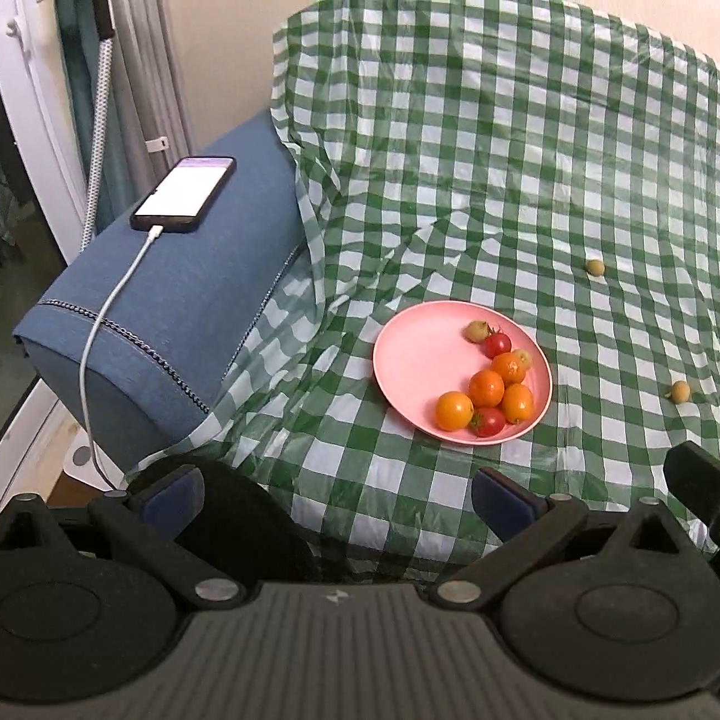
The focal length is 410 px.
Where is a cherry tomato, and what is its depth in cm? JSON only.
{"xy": [484, 388], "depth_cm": 39.2}
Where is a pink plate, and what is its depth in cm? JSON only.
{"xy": [423, 358], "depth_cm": 45.3}
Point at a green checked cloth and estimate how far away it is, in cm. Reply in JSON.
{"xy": [472, 151], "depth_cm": 62.2}
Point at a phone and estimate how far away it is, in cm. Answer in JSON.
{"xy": [177, 206], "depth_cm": 37.4}
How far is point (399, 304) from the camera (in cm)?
51.4
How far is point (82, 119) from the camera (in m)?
0.653
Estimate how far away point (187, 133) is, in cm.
93.7
